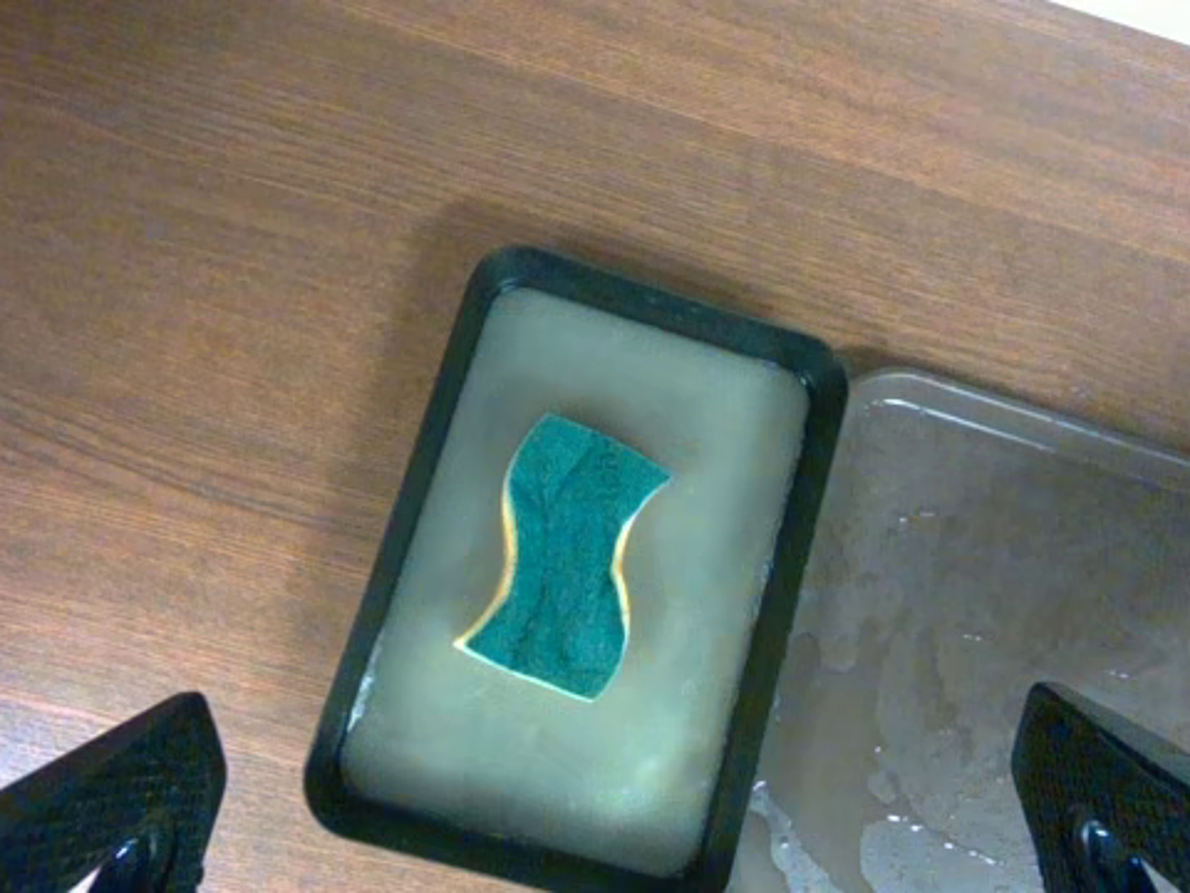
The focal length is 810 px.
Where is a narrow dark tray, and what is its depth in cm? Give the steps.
Location: (519, 269)
Edges: (387, 526), (785, 648)
Size in pixels = sqrt((785 - 387)^2 + (648 - 526)^2) = 416 px
Physical size ≈ 19.4 cm
Depth = focal length * physical size / size in pixels = 810 * 19.4 / 416 = 37.8 cm
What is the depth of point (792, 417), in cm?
41.8
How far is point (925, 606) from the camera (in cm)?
41.2
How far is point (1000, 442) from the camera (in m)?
0.433
